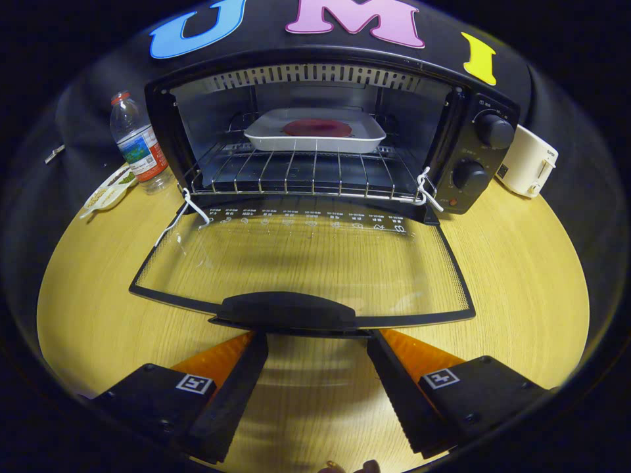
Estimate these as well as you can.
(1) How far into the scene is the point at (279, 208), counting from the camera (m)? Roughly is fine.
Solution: From the viewpoint of this photo, the point at (279, 208) is 0.22 meters away.
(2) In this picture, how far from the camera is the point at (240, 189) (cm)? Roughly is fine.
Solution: The depth of the point at (240, 189) is 21 centimeters.
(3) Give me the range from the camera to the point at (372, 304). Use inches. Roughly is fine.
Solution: From the lens, the point at (372, 304) is about 6 inches away.
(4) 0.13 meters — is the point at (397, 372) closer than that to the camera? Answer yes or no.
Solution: Yes.
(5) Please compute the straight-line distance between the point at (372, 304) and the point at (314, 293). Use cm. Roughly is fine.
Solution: The distance separating the point at (372, 304) and the point at (314, 293) is roughly 5 centimeters.
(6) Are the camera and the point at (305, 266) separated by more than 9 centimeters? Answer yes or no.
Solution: Yes.
